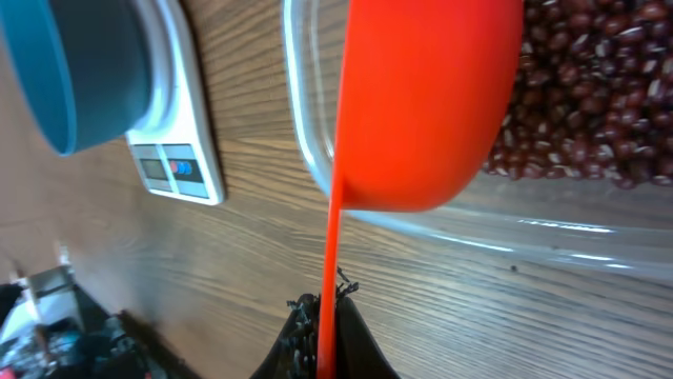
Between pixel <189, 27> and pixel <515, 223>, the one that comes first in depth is pixel <515, 223>.
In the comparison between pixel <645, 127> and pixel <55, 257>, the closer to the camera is pixel <645, 127>.
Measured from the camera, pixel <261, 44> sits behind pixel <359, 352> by 7.3 inches.
